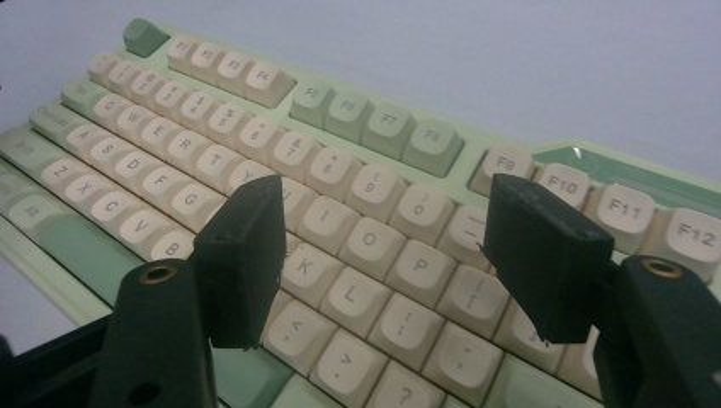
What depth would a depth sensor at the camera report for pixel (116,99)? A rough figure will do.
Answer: 181 millimeters
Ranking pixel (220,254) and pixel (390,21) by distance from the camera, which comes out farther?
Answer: pixel (390,21)
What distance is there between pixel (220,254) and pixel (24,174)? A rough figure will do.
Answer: 166 millimeters
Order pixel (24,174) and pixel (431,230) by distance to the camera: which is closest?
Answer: pixel (431,230)
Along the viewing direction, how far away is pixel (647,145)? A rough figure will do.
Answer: 174 millimeters
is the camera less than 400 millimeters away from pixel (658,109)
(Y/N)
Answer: Y
